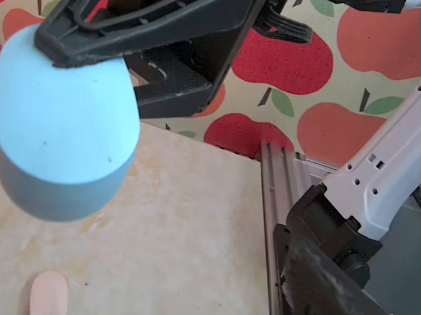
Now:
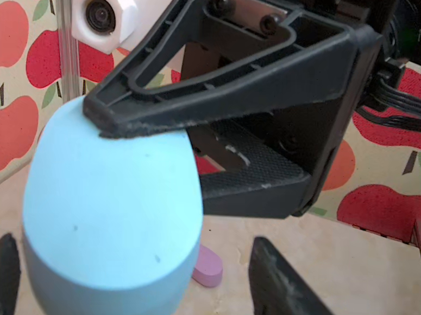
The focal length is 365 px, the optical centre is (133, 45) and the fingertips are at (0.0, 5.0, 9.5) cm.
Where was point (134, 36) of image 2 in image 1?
out of view
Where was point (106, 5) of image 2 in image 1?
out of view
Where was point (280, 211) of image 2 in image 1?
[188, 112]
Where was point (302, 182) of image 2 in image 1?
[206, 89]
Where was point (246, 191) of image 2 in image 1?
[164, 99]
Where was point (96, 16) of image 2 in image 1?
out of view
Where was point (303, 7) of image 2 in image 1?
out of view
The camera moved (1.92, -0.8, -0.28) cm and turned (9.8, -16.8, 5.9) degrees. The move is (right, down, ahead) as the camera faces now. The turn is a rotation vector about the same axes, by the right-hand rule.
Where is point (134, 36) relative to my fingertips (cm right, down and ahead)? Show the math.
Match in image 1: out of view, so can't triangulate
Depth ≈ 16.6 cm
Right of the camera = (x - centre x) × depth / focal length = (134 - 133) × 16.6 / 365 = 0.0 cm
Down from the camera = (y - centre y) × depth / focal length = (36 - 45) × 16.6 / 365 = -0.4 cm
From the fingertips = (right, down, depth) - fingertips = (0.0, -0.4, 16.6) - (0.0, 5.0, 9.5) = (0.0, -5.4, 7.1) cm
Between the fingers? no
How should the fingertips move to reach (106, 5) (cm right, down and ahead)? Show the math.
Match in image 1: out of view, so can't triangulate
Depth ≈ 16.5 cm
Right of the camera = (x - centre x) × depth / focal length = (106 - 133) × 16.5 / 365 = -1.2 cm
Down from the camera = (y - centre y) × depth / focal length = (5 - 45) × 16.5 / 365 = -1.8 cm
From the fingertips = (right, down, depth) - fingertips = (-1.2, -1.8, 16.5) - (0.0, 5.0, 9.5) = (-1.2, -6.8, 7.0) cm
Between the fingers? no
